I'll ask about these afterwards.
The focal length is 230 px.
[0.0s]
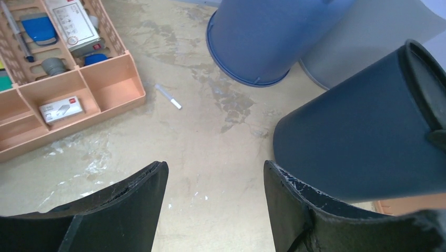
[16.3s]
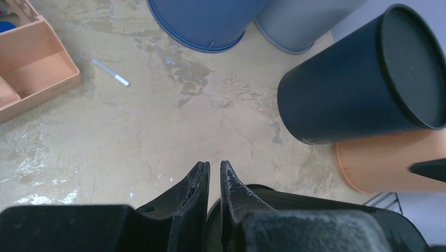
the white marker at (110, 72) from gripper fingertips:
344 millimetres
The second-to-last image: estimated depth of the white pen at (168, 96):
476 millimetres
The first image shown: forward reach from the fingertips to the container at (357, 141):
121 millimetres
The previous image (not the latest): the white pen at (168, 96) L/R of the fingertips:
Left
